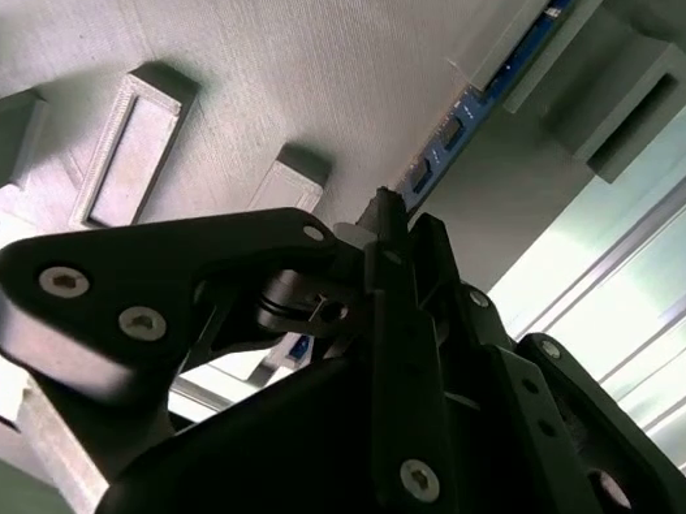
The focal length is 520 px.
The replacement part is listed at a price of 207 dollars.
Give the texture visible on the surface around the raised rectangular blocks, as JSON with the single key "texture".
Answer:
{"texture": "fine lines"}
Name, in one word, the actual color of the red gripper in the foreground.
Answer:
Black
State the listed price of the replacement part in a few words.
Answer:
207 dollars
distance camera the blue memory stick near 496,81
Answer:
about 13.0cm
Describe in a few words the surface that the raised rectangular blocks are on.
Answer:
A flat grey surface
